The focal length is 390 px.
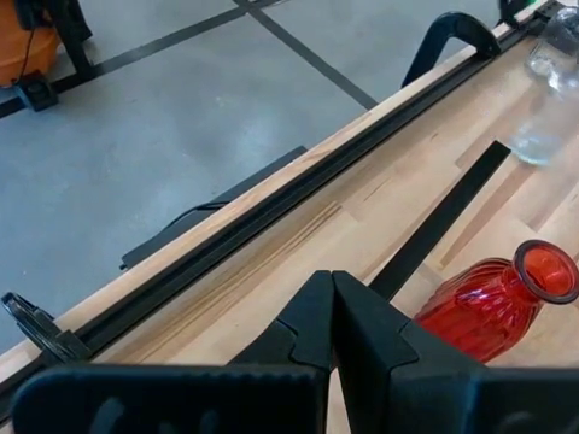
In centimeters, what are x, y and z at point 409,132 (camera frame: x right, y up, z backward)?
(14.2, 10.0, -45.9)

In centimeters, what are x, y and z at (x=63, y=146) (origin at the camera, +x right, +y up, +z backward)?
(-82.0, 25.6, -143.0)

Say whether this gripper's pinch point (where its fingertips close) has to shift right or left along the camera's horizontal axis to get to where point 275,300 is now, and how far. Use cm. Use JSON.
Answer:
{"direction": "left", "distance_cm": 2.5}

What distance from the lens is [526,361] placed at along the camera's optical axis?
1.090ft

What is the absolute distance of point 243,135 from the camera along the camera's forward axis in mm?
1545

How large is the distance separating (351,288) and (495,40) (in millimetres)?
558

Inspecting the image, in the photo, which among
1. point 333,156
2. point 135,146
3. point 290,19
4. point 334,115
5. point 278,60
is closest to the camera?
point 333,156

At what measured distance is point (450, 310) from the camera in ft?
0.830

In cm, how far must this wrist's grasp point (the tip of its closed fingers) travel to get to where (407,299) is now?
26.5

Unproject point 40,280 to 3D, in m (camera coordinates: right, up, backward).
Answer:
(-0.749, -0.191, -1.183)

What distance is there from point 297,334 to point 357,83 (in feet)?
6.066

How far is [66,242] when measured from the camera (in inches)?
49.22

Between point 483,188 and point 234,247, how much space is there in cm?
28.1

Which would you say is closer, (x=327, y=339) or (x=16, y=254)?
(x=327, y=339)

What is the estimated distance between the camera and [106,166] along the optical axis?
4.610 ft

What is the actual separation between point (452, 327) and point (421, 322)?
0.031 meters

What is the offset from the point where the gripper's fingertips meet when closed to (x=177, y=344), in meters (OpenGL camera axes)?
(-0.101, -0.081, -0.200)

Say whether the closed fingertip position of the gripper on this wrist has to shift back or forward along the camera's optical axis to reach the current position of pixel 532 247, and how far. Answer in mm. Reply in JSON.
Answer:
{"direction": "forward", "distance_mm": 100}

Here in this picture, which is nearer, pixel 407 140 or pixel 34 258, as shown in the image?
pixel 407 140

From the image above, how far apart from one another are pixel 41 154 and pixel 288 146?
0.892 metres

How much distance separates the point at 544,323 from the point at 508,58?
1.299ft

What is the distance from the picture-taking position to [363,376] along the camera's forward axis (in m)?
0.072

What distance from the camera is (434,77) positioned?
1.644ft

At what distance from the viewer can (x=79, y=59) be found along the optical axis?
5.090 feet

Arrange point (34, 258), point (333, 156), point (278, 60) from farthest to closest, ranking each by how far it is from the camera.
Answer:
point (278, 60)
point (34, 258)
point (333, 156)

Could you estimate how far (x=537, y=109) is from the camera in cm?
50.8

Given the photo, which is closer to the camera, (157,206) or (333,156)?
(333,156)
